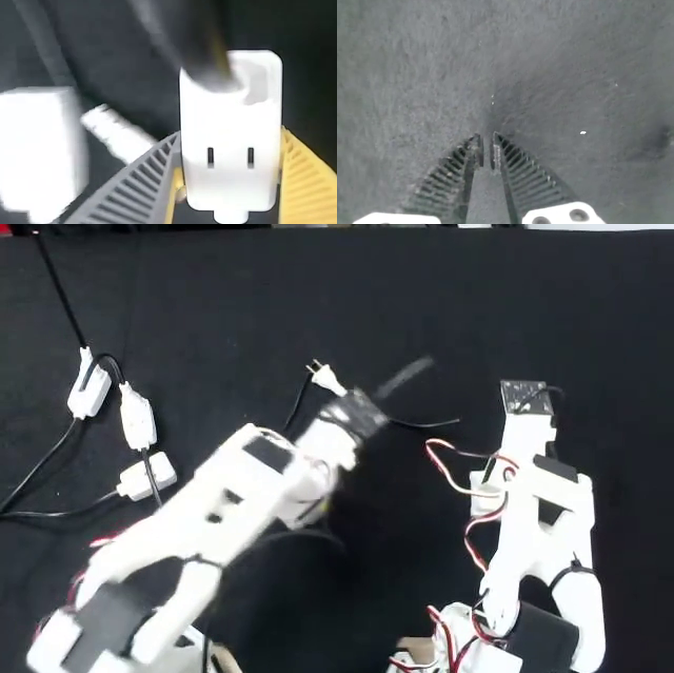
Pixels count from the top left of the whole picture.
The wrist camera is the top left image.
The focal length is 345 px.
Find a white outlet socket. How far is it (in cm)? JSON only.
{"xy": [231, 140], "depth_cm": 10.9}
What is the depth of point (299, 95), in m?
0.149
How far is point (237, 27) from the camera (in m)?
0.145
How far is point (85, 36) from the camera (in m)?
0.151
